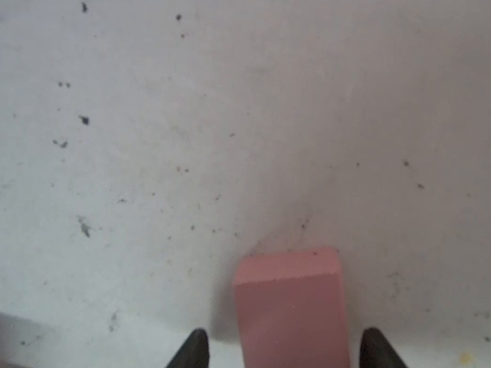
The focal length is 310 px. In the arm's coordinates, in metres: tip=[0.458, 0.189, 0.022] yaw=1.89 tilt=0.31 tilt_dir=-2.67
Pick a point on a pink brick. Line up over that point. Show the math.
Pink brick: at (294, 332)
Going straight down, the gripper lands at: (281, 347)
Error right in the picture ≈ 0.004 m
Error up in the picture ≈ 0.010 m
Picture right, in the arm's axes = (cos(yaw), sin(yaw)) = (cos(1.89), sin(1.89)) = (-0.314, 0.949)
Picture up, in the arm's axes = (-sin(yaw), cos(yaw)) = (-0.949, -0.314)
Move = error right · picture right + error up · picture up = 0.004 · (-0.314, 0.949) + 0.010 · (-0.949, -0.314) = (-0.011, 0.001) m
Target = tip + move = (0.458, 0.189) + (-0.011, 0.001) = (0.447, 0.190) m
Distance to move = √((-0.011)² + 0.001²) = 0.011 m
Lined up already (within 0.02 m)? 0.011 < 0.02, so yes
